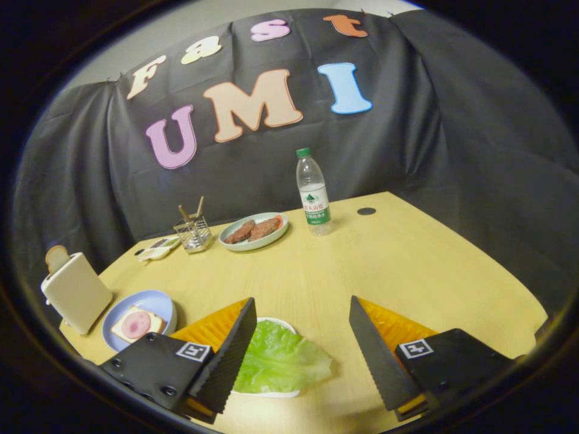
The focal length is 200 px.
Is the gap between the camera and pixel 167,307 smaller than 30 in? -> Yes
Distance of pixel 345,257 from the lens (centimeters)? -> 37.8 cm
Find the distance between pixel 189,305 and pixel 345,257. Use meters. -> 0.346 m
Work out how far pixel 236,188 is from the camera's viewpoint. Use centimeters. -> 84.4 cm
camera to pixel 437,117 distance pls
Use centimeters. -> 58.1 cm
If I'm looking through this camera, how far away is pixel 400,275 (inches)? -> 11.1 in
